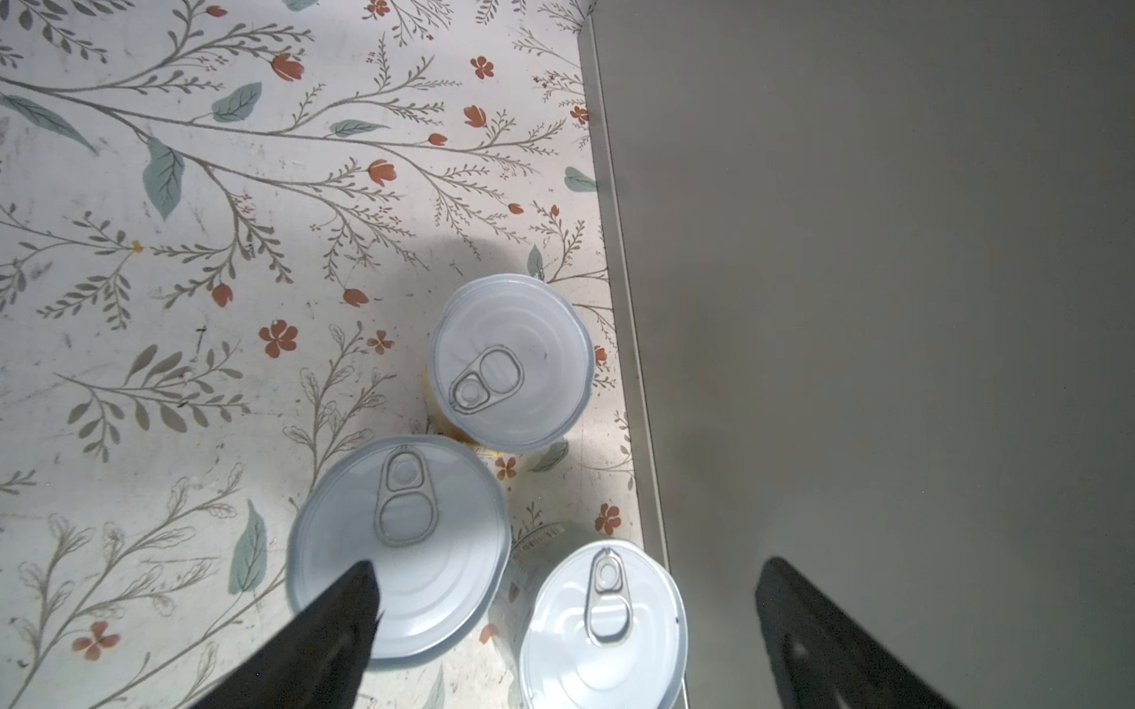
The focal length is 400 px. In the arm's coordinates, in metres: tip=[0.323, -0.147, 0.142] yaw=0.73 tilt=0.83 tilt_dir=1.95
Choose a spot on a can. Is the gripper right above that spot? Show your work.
Can: at (404, 506)
Where the gripper would land: (502, 546)
Error right in the image ≈ -0.038 m
Error up in the image ≈ 0.015 m
Image right, in the arm's axes = (cos(yaw), sin(yaw)) = (cos(0.73), sin(0.73)) = (0.745, 0.667)
Image up, in the arm's axes = (-sin(yaw), cos(yaw)) = (-0.667, 0.745)
Move = error right * image right + error up * image up = -0.038 * (0.745, 0.667) + 0.015 * (-0.667, 0.745) = (-0.038, -0.014) m
Target = tip + move = (0.323, -0.147) + (-0.038, -0.014) = (0.285, -0.161) m
Distance to move = sqrt((-0.038)^2 + (-0.014)^2) = 0.040 m
Lined up (within 0.02 m)? 0.040 >= 0.02, so no
